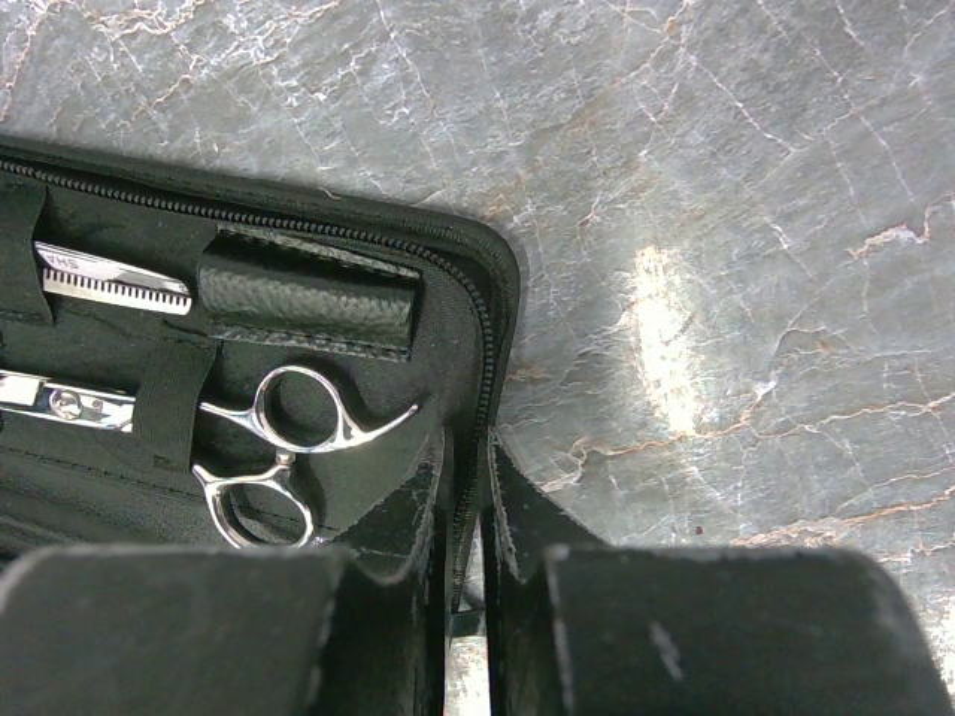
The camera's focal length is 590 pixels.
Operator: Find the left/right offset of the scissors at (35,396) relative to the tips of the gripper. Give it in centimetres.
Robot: Left: 12.0cm
